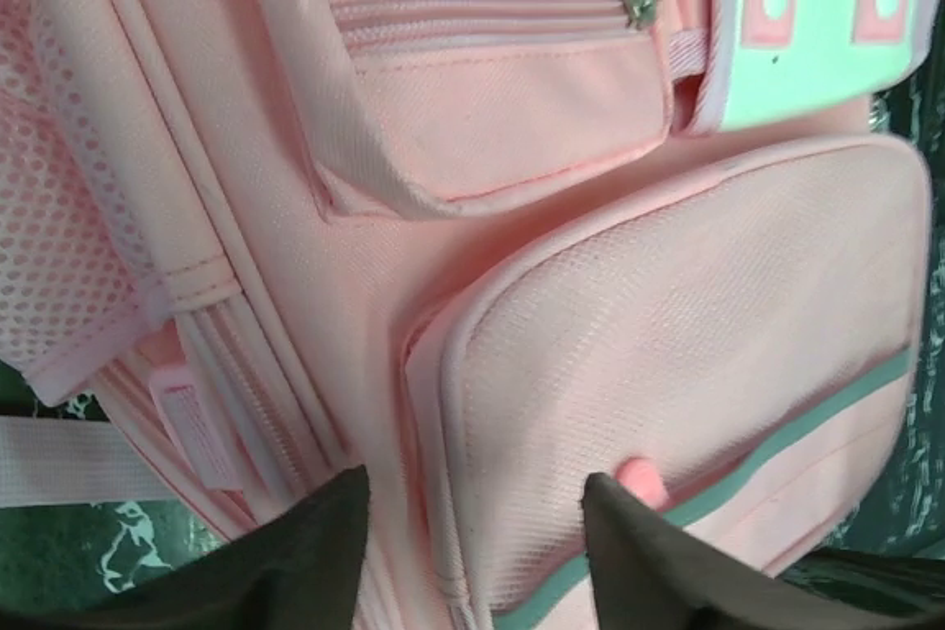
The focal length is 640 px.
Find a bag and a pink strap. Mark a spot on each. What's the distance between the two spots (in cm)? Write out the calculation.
Bag: at (488, 253), depth ~ 15.3 cm
Pink strap: at (10, 460), depth ~ 18.6 cm
Gap across the image ~ 15.0 cm
Depth gap = 18.6 - 15.3 = 3.3 cm
Total distance = sqrt(gap across the image**2 + depth gap**2) = sqrt(15.0**2 + 3.3**2) = 15.4 cm
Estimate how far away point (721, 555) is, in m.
0.093
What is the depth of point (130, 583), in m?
0.212
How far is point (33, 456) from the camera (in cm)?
18.9
